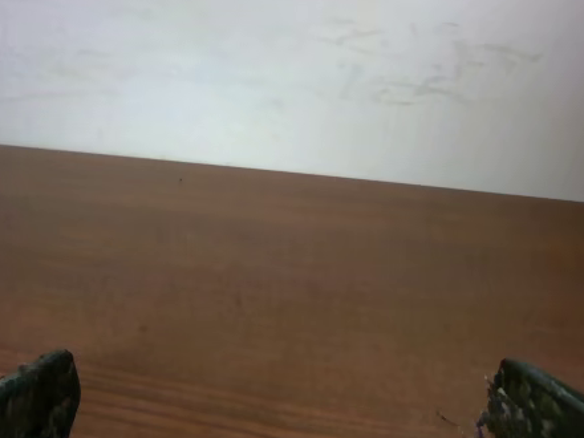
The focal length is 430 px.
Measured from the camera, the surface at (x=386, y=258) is 0.45 m away.
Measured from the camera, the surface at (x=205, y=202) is 0.54 m away.
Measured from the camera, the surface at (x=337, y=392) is 0.30 m away.
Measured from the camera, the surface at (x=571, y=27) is 0.51 m away.
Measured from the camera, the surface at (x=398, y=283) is 0.41 m away.
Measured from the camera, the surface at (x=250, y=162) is 0.64 m away.
